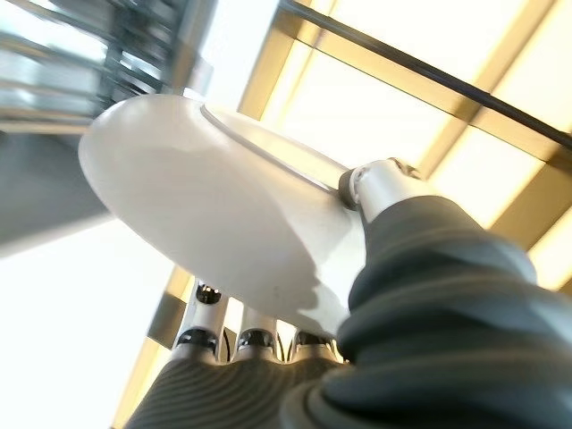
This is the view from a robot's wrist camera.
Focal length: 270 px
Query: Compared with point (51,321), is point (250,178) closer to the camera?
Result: Yes.
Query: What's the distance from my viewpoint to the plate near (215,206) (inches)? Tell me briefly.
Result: 3.3 inches or so.
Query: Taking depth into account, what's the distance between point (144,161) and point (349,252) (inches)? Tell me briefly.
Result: About 2.7 inches, straight-line.
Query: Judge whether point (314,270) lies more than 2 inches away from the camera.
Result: Yes.
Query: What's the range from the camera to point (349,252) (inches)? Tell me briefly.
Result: Depth: 3.5 inches.
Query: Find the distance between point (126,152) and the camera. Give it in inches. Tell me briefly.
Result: Looks like 3.3 inches.
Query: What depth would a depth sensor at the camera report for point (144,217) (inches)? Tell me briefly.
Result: About 3.2 inches.
